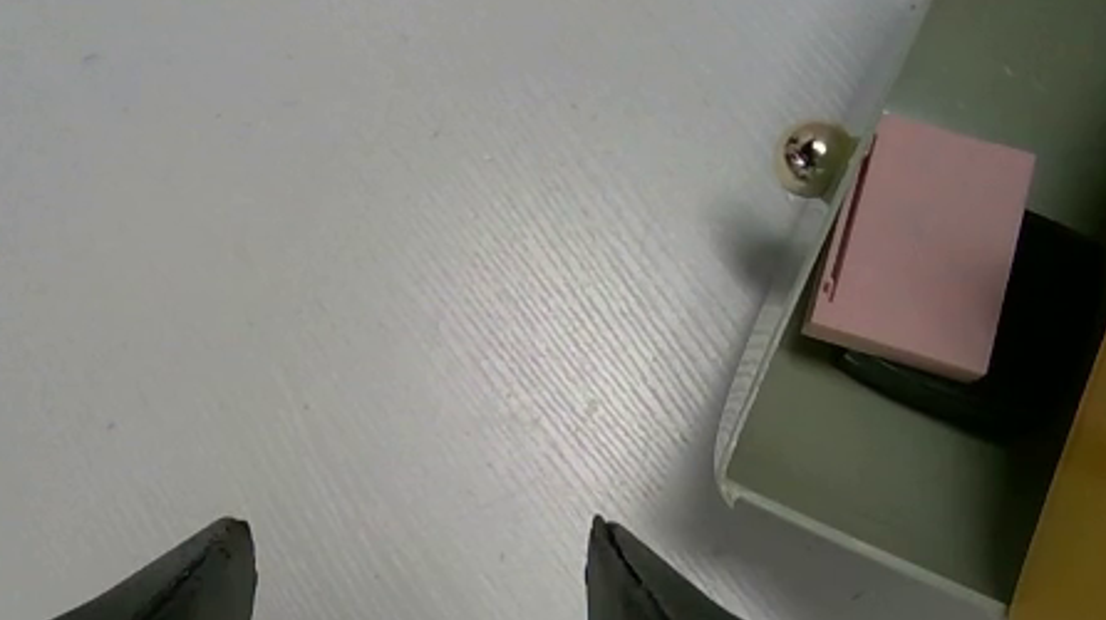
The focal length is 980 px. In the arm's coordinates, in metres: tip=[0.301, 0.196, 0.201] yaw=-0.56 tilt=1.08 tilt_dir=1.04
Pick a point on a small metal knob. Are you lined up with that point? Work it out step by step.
Small metal knob: pixel (814, 150)
Going straight down, the gripper lands at: (472, 588)
Error right in the image ≈ 0.101 m
Error up in the image ≈ 0.123 m
Image right, in the arm's axes = (cos(yaw), sin(yaw)) = (cos(-0.56), sin(-0.56)) = (0.847, -0.531)
Image up, in the arm's axes = (-sin(yaw), cos(yaw)) = (0.531, 0.847)
Move = error right × image right + error up × image up = 0.101 × (0.847, -0.531) + 0.123 × (0.531, 0.847) = (0.151, 0.051) m
New position = tip + move = (0.301, 0.196) + (0.151, 0.051) = (0.452, 0.247) m
Distance to move = √(0.151² + 0.051²) = 0.159 m
Lined up (within 0.02 m)? 0.159 ≥ 0.02, so no
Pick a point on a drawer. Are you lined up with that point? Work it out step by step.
Drawer: pixel (1067, 13)
Going straight down, the gripper lands at: (472, 588)
Error right in the image ≈ 0.176 m
Error up in the image ≈ 0.163 m
Image right, in the arm's axes = (cos(yaw), sin(yaw)) = (cos(-0.56), sin(-0.56)) = (0.847, -0.531)
Image up, in the arm's axes = (-sin(yaw), cos(yaw)) = (0.531, 0.847)
Move = error right × image right + error up × image up = 0.176 × (0.847, -0.531) + 0.163 × (0.531, 0.847) = (0.236, 0.045) m
New position = tip + move = (0.301, 0.196) + (0.236, 0.045) = (0.537, 0.241) m
Distance to move = √(0.236² + 0.045²) = 0.240 m
Lined up (within 0.02 m)? 0.240 ≥ 0.02, so no
